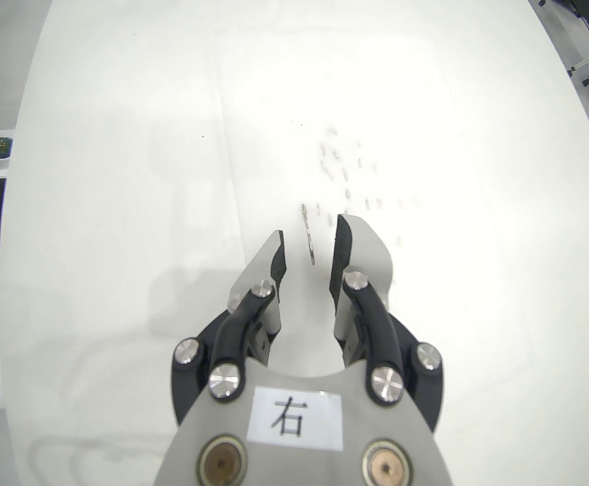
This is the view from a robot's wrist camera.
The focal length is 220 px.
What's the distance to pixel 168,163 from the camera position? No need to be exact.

6 in

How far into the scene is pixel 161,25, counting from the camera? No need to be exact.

6 in

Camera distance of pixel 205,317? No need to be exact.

5 in

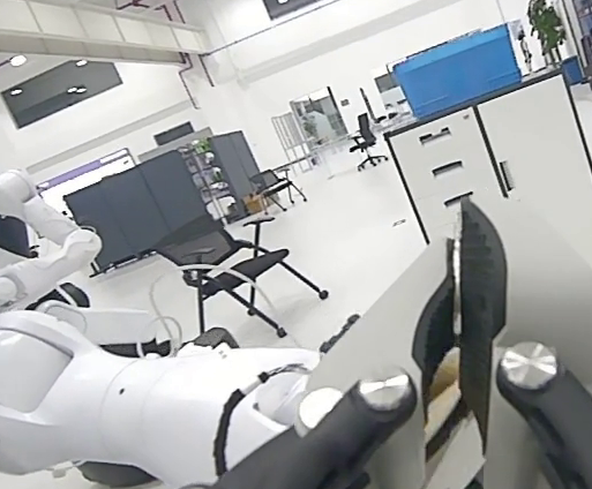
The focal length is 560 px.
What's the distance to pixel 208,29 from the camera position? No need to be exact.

274 in

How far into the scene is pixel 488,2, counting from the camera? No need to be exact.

244 in

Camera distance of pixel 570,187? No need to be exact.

77 in

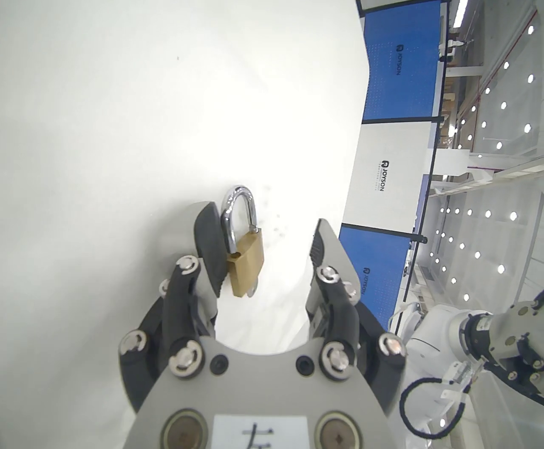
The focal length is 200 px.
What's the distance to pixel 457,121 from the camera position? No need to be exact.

190 in

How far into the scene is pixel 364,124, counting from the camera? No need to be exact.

106 in

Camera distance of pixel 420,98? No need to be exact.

91 in

